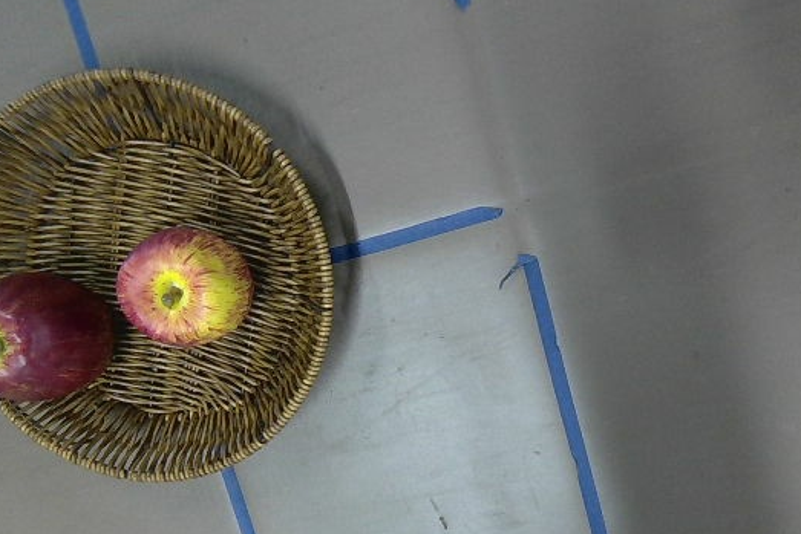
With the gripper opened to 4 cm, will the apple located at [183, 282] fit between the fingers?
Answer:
no
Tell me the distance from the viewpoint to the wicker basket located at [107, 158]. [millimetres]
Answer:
421 mm
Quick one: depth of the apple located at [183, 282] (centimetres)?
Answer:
38.5 cm
